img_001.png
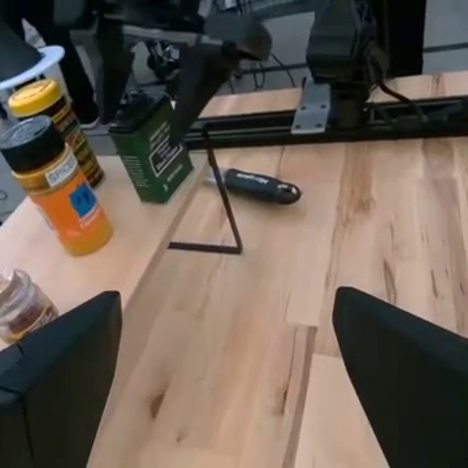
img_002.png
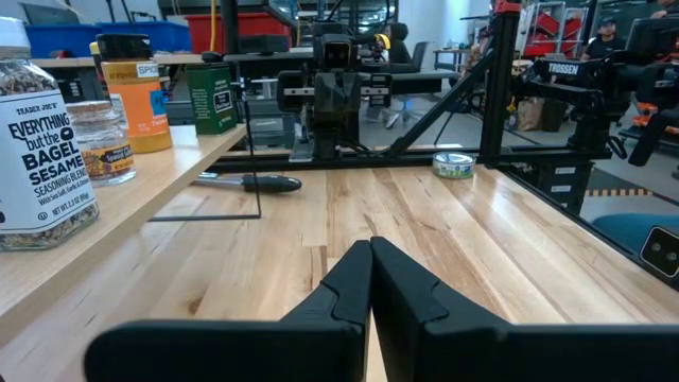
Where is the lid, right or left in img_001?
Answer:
left
